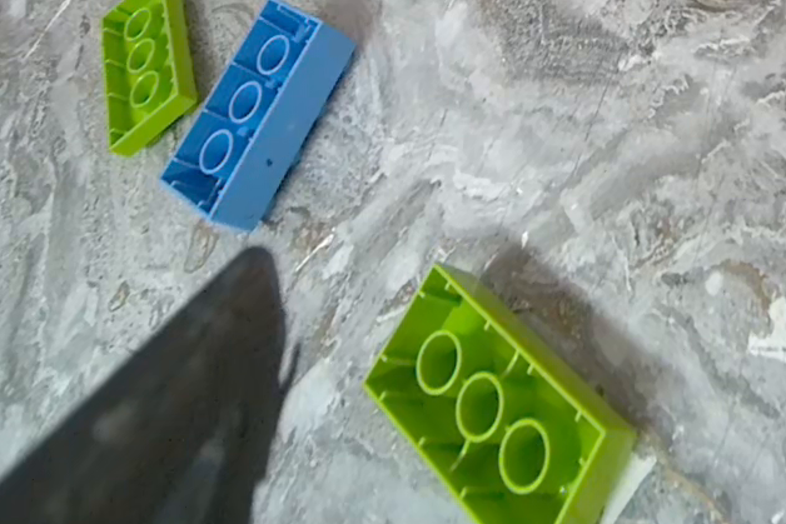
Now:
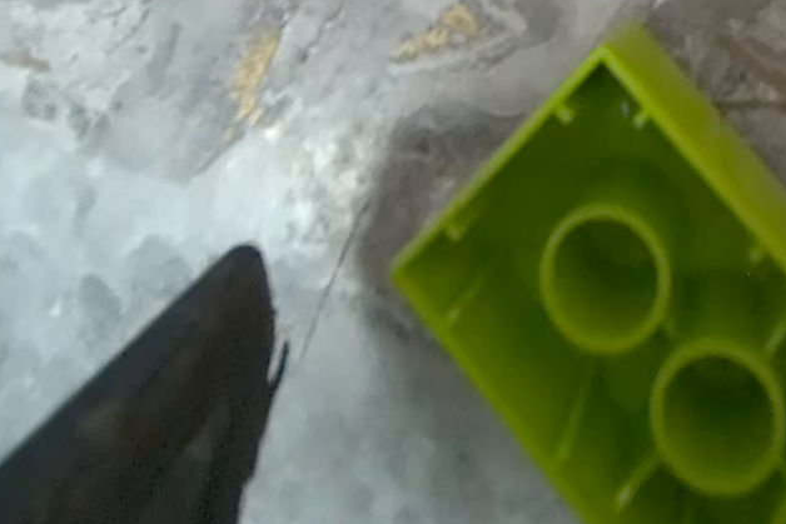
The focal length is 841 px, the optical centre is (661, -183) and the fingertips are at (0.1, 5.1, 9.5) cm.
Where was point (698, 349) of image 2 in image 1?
[473, 378]
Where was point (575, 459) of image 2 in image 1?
[427, 443]
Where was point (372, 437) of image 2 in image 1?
[349, 518]
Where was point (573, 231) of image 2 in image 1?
[429, 345]
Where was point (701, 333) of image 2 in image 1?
[475, 372]
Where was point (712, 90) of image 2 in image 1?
[504, 304]
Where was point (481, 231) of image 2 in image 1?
[396, 357]
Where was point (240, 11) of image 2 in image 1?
[322, 301]
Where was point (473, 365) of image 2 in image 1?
[391, 415]
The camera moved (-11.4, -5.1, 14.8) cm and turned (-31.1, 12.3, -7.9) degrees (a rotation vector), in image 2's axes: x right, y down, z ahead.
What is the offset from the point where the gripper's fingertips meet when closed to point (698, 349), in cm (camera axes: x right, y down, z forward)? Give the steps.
In image 1: (473, 378)
Lens distortion: small, but non-square pixels can throw off triangulation
Estimated depth ≈ 8.3 cm
Right of the camera ≈ 0.4 cm
Down from the camera ≈ 4.9 cm
Offset = (right, down, depth) − fingertips = (0.4, 4.9, 8.3) − (0.1, 5.1, 9.5) = (0.3, -0.2, -1.2) cm
Between the fingers? yes
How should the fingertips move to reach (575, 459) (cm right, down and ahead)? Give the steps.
In image 1: (427, 443)
Lens distortion: small
Without the rotation = (427, 443) rotated by (31.1, -12.3, 7.9) degrees = (237, -120)
Parallax in y = -120 − 459 = -579 px
Pixels from centre = -120 − (-183) = 63 px
Depth = (focal length × move down − pixels from centre × move ahead) / parallax = (841 × (-5.1) − 63 × 14.8) / (-579) = (-4289.1 − 932.4) / (-579) = -5221.5 / (-579) = 9.0 cm
Right of the camera ≈ -0.9 cm
Down from the camera ≈ 6.4 cm
Offset = (right, down, depth) − fingertips = (-0.9, 6.4, 9.0) − (0.1, 5.1, 9.5) = (-1.0, 1.3, -0.5) cm
Between the fingers? maybe
